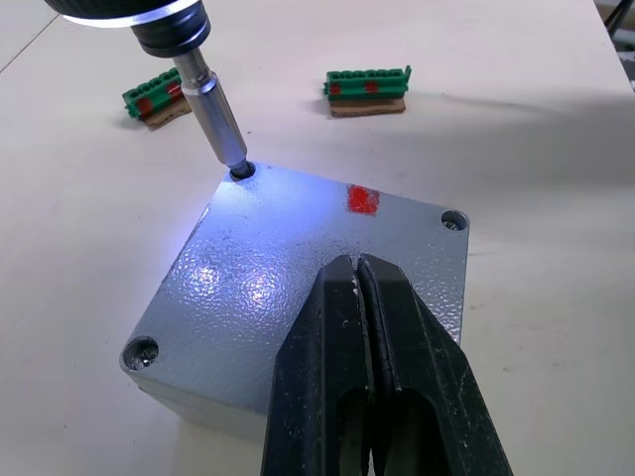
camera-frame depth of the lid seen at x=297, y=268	0.103 meters
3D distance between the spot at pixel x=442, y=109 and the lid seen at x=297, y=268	0.165 meters
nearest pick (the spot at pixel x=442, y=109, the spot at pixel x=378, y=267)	the spot at pixel x=378, y=267
